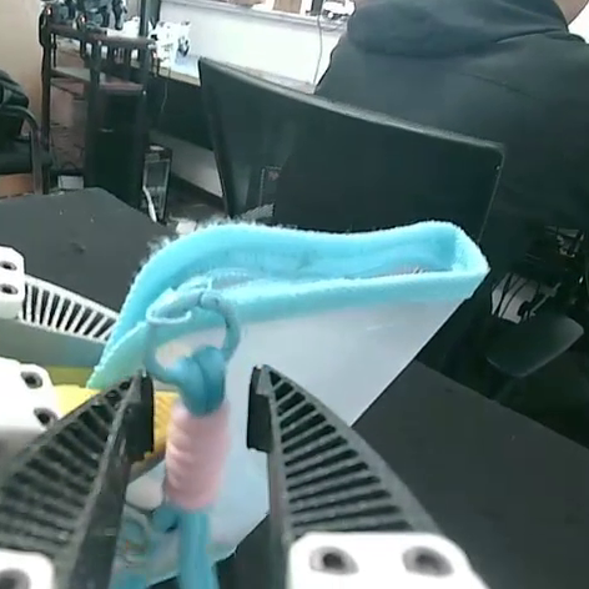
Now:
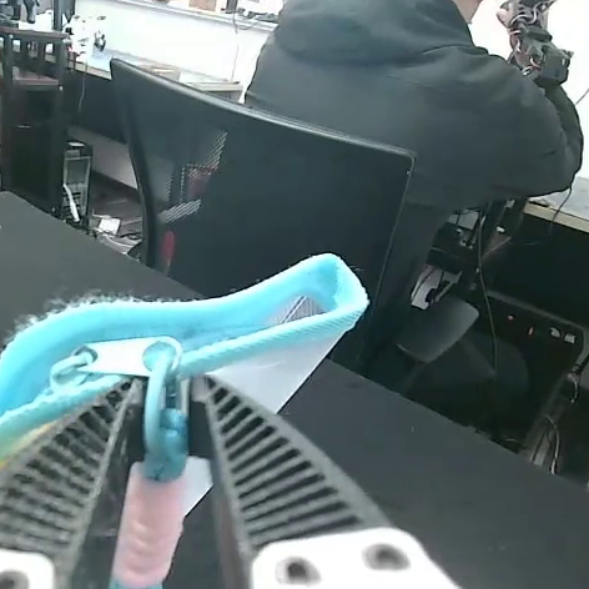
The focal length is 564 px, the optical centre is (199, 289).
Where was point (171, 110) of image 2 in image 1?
[257, 108]
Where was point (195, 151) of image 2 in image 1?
[279, 149]
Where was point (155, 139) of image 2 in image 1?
[239, 137]
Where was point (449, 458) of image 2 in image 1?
[549, 468]
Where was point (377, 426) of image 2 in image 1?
[469, 430]
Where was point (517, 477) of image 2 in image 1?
out of view
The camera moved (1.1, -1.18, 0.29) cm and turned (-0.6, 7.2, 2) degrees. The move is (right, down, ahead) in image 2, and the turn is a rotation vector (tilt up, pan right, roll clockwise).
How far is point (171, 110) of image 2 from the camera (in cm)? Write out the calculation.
Match in image 1: (257, 108)
Lens distortion: small
With the camera's turn undone = (257, 108) rotated by (0.6, -7.2, -2) degrees = (180, 102)
Parallax in x = 180 − 171 = 9 px, too small to triangulate
Estimated depth ≈ 74.3 cm
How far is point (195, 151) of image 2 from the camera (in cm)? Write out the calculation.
Match in image 1: (279, 149)
Lens distortion: small
With the camera's turn undone = (279, 149) rotated by (0.6, -7.2, -2) degrees = (203, 143)
Parallax in x = 203 − 195 = 8 px, too small to triangulate
Estimated depth ≈ 74.6 cm
